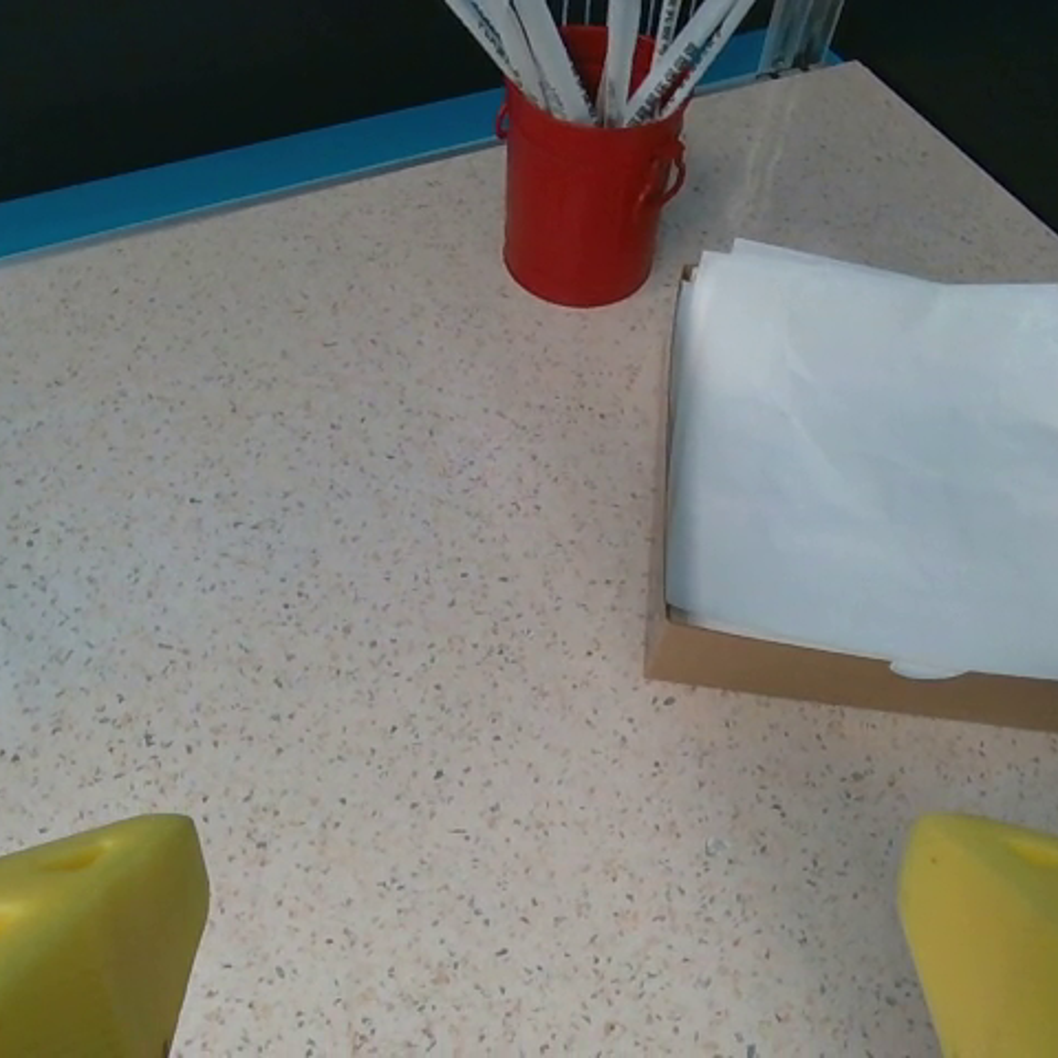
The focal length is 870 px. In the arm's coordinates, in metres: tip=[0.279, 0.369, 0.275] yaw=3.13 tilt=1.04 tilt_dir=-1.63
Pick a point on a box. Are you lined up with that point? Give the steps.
Box: pixel (684, 655)
Going straight down, the gripper lands at: (496, 1029)
Error right in the image ≈ 0.074 m
Error up in the image ≈ 0.135 m
Image right, in the arm's axes = (cos(yaw), sin(yaw)) = (cos(3.13), sin(3.13)) = (-1.000, 0.012)
Image up, in the arm's axes = (-sin(yaw), cos(yaw)) = (-0.012, -1.000)
Move = error right * image right + error up * image up = 0.074 * (-1.000, 0.012) + 0.135 * (-0.012, -1.000) = (-0.076, -0.134) m
Goal = tip + move = (0.279, 0.369) + (-0.076, -0.134) = (0.203, 0.235) m
Length of the move = sqrt((-0.076)^2 + (-0.134)^2) = 0.154 m
Lined up (within 0.02 m)? 0.154 >= 0.02, so no
